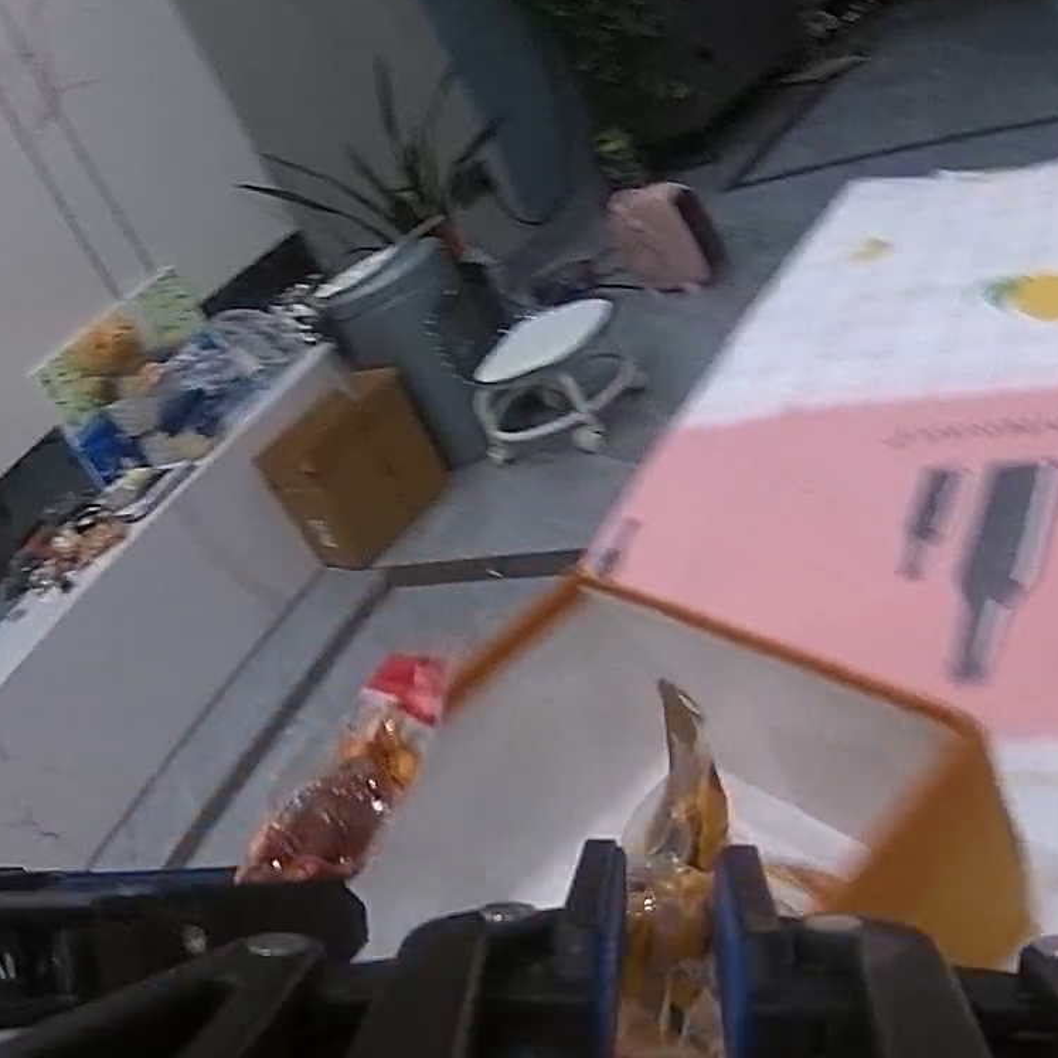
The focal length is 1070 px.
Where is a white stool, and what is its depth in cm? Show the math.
Pixel: (551, 351)
Opposite edges: (476, 411), (630, 360)
Apparent span = √((630 − 476)² + (411 − 360)²) = 162 px
True span ≈ 28.2 cm
Distance = focal length × true span ÷ apparent span = 1070 × 28.2 ÷ 162 = 186.3 cm
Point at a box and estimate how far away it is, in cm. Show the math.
Pixel: (354, 466)
Opposite edges: (295, 522), (419, 420)
Apparent span = √((419 − 295)² + (522 − 420)²) = 161 px
True span ≈ 28.1 cm
Distance = focal length × true span ÷ apparent span = 1070 × 28.1 ÷ 161 = 186.8 cm
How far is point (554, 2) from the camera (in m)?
2.646
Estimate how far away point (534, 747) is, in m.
0.457
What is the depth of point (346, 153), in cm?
218.3
